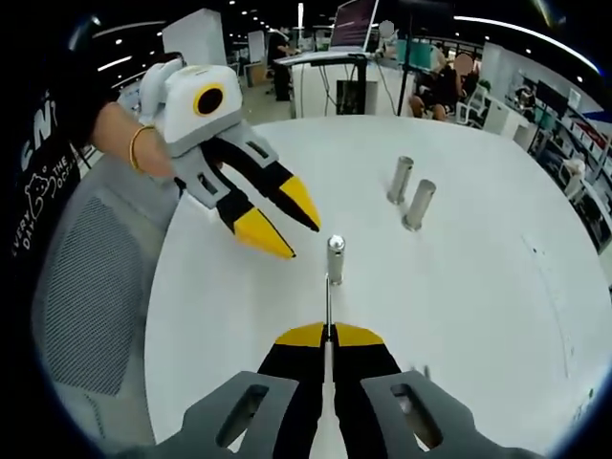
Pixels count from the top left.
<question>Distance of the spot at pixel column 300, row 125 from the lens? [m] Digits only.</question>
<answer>0.429</answer>
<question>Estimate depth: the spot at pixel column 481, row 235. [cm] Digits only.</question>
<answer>22.0</answer>
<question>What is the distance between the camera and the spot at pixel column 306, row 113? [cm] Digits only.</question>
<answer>173.9</answer>
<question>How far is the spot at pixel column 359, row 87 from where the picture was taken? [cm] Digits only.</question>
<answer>64.1</answer>
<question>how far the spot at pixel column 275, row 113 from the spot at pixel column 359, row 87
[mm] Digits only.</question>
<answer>2245</answer>
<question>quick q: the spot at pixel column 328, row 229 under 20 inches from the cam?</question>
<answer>yes</answer>
